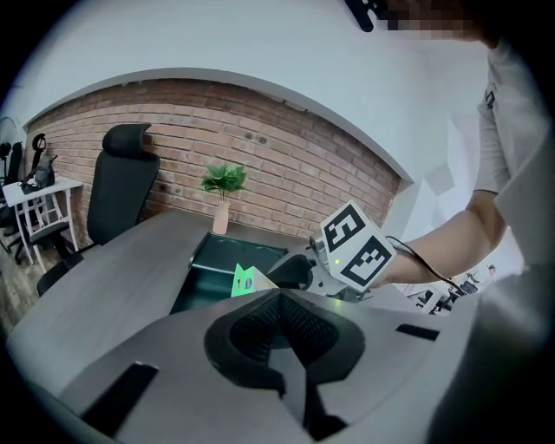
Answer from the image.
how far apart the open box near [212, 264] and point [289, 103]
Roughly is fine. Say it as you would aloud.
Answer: Seventy-seven centimetres
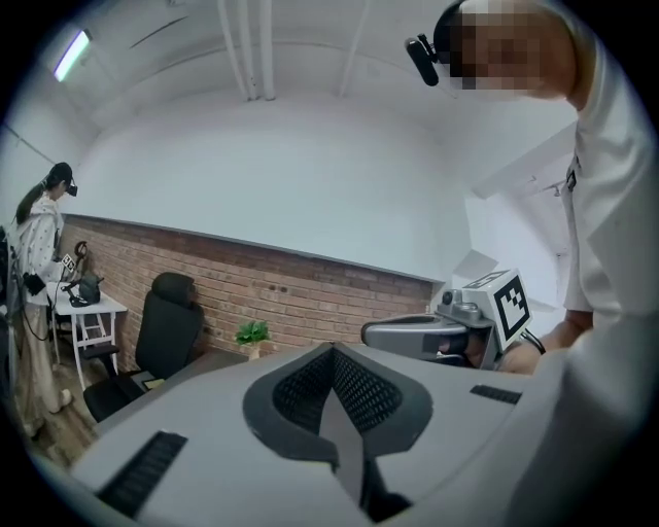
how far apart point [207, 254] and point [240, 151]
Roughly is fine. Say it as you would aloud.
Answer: Seventy-six centimetres
